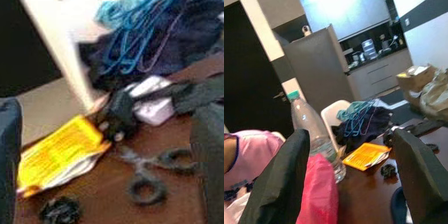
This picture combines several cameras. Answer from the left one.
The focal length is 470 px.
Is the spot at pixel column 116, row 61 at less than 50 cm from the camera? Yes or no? no
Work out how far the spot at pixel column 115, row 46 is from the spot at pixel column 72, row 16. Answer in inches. 7 in
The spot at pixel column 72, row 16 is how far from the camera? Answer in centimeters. 123 cm
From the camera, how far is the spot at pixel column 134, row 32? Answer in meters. 1.14 m
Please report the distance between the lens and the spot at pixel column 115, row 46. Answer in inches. 45 in
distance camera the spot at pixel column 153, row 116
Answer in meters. 0.55 m
